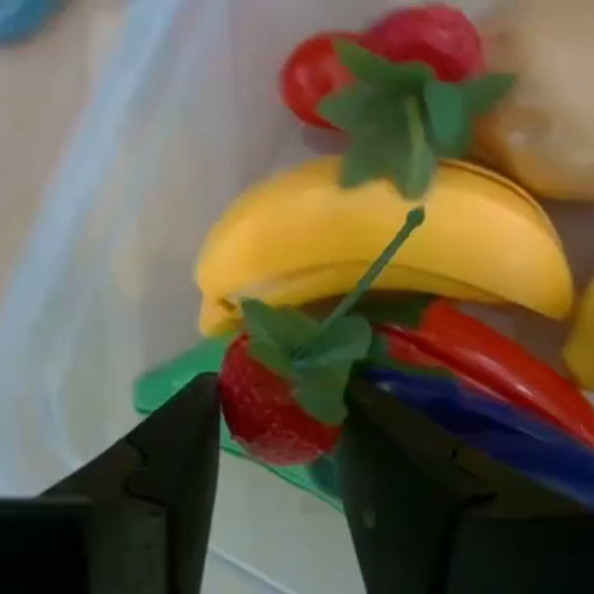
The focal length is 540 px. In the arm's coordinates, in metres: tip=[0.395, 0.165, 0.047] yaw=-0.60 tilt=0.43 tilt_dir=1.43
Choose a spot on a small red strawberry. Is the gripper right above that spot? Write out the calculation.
Small red strawberry: pixel (274, 405)
Going straight down, the gripper lands at: (278, 396)
Gap right in the picture ≈ 0.002 m
Gap up in the picture ≈ 0.001 m
Picture right, in the arm's axes = (cos(yaw), sin(yaw)) = (cos(-0.60), sin(-0.60)) = (0.825, -0.565)
Picture up, in the arm's axes = (-sin(yaw), cos(yaw)) = (0.565, 0.825)
Move = gap right × picture right + gap up × picture up = 0.002 × (0.825, -0.565) + 0.001 × (0.565, 0.825) = (0.002, 0.000) m
New position = tip + move = (0.395, 0.165) + (0.002, 0.000) = (0.397, 0.165) m
Length of the move = √(0.002² + 0.000²) = 0.002 m
Lined up (within 0.02 m)? 0.002 < 0.02, so yes
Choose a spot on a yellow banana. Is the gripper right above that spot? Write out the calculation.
Yellow banana: pixel (390, 233)
Going straight down, the gripper lands at: (278, 396)
Gap right in the picture ≈ 0.024 m
Gap up in the picture ≈ 0.034 m
Picture right, in the arm's axes = (cos(yaw), sin(yaw)) = (cos(-0.60), sin(-0.60)) = (0.825, -0.565)
Picture up, in the arm's axes = (-sin(yaw), cos(yaw)) = (0.565, 0.825)
Move = gap right × picture right + gap up × picture up = 0.024 × (0.825, -0.565) + 0.034 × (0.565, 0.825) = (0.039, 0.014) m
New position = tip + move = (0.395, 0.165) + (0.039, 0.014) = (0.434, 0.179) m
Length of the move = √(0.039² + 0.014²) = 0.041 m
Lined up (within 0.02 m)? 0.041 ≥ 0.02, so no
